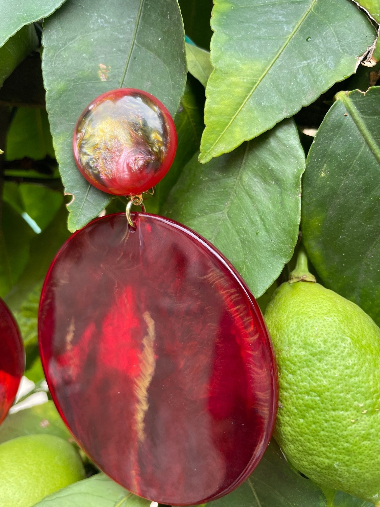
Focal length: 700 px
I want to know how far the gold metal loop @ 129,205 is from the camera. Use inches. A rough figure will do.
About 7 inches.

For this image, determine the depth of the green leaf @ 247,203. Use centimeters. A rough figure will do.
About 19 centimeters.

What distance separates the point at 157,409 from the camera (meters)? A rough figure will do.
About 0.18 meters.

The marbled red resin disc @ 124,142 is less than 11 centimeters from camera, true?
Nope.

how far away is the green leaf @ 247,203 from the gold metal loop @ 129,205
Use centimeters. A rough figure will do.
About 3 centimeters.

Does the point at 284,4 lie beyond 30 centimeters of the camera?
Nope.

